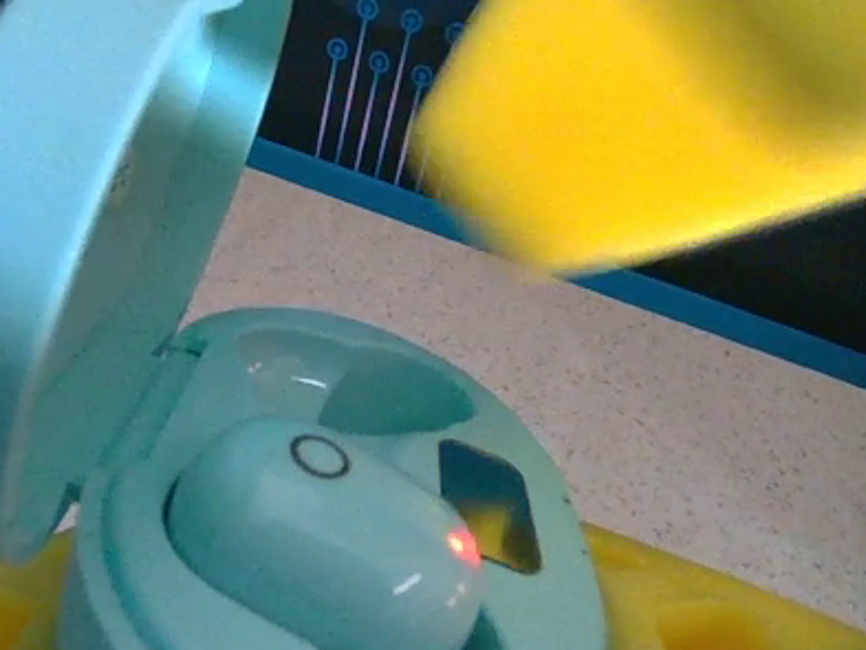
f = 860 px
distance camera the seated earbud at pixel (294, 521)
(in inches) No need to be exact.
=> It's about 2 inches away.
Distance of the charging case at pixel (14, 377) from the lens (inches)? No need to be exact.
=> That's 2 inches.
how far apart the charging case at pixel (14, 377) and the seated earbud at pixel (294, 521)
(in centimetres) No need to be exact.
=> Straight line: 2 centimetres.
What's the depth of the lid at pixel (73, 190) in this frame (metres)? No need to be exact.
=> That's 0.04 metres.
